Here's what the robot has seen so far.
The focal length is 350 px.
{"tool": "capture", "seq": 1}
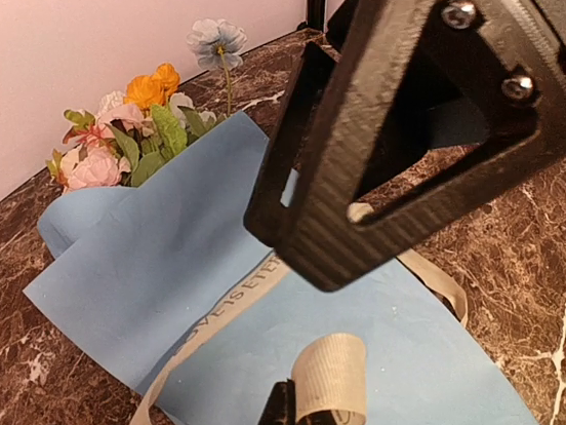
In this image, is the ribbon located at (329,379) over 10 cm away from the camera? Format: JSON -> {"answer": false}
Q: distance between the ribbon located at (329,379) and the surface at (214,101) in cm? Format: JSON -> {"answer_cm": 46.0}
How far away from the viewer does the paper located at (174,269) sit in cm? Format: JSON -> {"answer_cm": 22.3}
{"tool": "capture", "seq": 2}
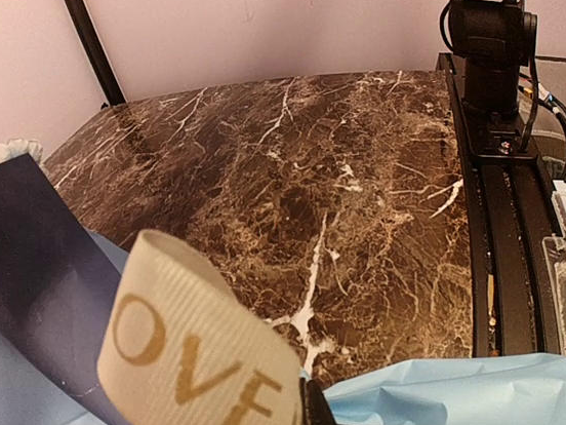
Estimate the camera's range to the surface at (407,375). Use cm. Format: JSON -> {"answer_cm": 14.0}
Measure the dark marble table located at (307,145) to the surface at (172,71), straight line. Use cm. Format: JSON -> {"answer_cm": 48.2}
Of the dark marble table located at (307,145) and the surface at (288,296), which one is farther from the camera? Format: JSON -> {"answer": "dark marble table located at (307,145)"}
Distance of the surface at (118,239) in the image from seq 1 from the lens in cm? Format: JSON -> {"answer_cm": 20.6}
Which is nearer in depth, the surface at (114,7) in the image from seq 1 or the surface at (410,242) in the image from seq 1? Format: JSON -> {"answer": "surface at (410,242) in the image from seq 1"}
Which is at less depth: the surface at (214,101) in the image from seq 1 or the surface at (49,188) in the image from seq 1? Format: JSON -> {"answer": "surface at (49,188) in the image from seq 1"}
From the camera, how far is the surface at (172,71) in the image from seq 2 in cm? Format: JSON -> {"answer_cm": 70.3}
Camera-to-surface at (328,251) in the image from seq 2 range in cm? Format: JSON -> {"answer_cm": 26.4}
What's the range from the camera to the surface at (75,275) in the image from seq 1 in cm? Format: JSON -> {"answer_cm": 17.6}
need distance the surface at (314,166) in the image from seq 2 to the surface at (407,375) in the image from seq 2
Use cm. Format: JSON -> {"answer_cm": 24.0}
